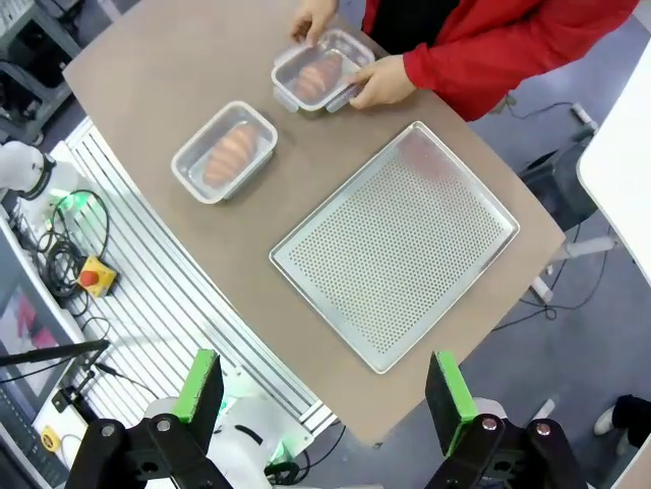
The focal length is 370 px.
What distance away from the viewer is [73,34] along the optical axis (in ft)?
5.946

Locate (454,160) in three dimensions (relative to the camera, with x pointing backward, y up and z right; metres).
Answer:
(-0.696, 0.184, 0.256)

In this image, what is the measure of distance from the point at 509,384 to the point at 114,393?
158.8cm

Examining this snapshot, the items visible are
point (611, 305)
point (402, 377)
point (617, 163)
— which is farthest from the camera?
point (611, 305)

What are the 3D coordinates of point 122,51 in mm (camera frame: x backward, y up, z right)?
(-741, 512, -522)

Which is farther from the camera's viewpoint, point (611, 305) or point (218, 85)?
point (611, 305)

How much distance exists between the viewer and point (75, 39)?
1804 mm

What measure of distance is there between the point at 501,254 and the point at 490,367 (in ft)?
3.480

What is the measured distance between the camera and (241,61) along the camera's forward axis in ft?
2.388

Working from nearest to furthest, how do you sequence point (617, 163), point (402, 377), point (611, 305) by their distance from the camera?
1. point (402, 377)
2. point (617, 163)
3. point (611, 305)

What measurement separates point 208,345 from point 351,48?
0.728 m

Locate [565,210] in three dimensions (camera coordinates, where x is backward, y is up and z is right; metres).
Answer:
(-1.224, 0.163, 0.929)

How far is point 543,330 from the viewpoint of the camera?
5.009 feet

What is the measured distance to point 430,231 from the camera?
0.686 metres

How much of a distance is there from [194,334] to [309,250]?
359mm

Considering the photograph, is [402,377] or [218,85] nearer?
[402,377]

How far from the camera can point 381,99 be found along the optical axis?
640mm

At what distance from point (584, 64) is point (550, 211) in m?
1.306

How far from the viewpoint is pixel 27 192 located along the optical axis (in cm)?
68.7

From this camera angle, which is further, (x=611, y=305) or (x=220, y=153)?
(x=611, y=305)

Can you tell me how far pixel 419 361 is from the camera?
0.660m

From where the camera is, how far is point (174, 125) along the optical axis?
71.2cm

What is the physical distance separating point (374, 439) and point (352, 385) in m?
0.122
